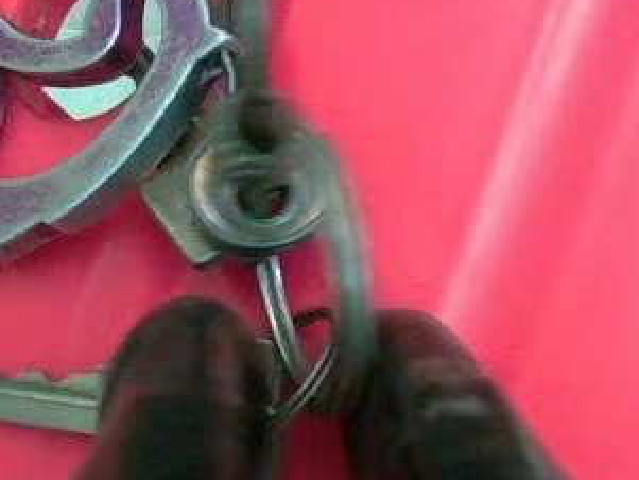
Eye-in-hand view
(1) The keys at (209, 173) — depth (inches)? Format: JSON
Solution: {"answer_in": 4.3}
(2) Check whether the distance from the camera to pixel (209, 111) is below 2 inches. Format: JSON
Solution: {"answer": false}
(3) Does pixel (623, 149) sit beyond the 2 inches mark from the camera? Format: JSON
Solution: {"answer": true}
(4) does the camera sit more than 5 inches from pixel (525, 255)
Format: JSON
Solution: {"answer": false}
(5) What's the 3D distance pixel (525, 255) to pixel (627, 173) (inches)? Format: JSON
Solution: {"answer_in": 0.6}
